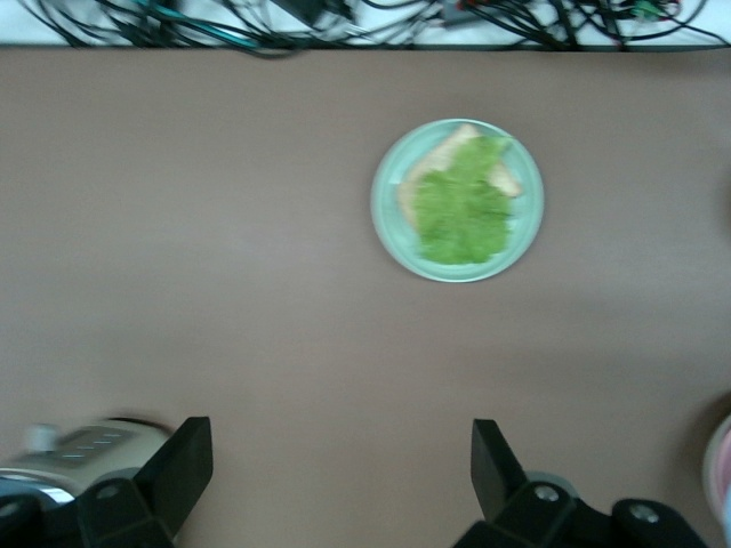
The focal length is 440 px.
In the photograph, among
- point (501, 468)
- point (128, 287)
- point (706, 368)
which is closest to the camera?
point (501, 468)

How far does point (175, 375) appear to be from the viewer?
605 millimetres

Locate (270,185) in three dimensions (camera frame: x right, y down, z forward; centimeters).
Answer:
(-13.1, -12.3, 58.4)

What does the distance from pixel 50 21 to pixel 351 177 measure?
480 mm

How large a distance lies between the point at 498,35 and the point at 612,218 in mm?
265

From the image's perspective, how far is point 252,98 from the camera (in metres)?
0.58

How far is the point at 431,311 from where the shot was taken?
56.2cm

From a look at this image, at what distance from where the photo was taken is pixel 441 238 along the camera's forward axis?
21.03 inches

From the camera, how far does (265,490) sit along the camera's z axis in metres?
0.59

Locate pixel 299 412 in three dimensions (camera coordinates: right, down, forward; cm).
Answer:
(-9.1, 17.7, 58.4)

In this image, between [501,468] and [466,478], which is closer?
[501,468]

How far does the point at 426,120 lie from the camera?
0.56m

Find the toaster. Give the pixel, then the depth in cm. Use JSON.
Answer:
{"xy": [69, 449], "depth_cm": 51.3}

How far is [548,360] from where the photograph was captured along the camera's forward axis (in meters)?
0.55

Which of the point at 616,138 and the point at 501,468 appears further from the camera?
the point at 616,138

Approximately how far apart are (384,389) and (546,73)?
1.454ft

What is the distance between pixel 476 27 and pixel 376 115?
163mm

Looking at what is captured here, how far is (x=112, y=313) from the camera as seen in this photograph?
614mm
